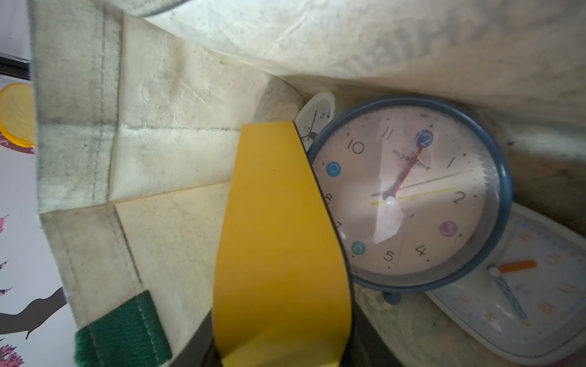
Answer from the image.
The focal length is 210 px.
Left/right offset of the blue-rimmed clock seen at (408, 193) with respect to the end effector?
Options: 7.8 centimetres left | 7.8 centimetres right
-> 7.8 centimetres right
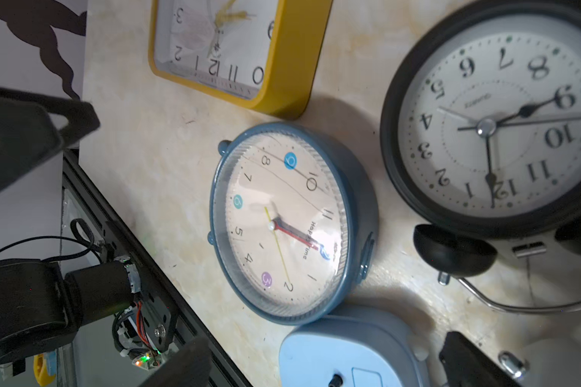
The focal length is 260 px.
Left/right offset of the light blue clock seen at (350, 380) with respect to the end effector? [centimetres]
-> 1.3 centimetres right.
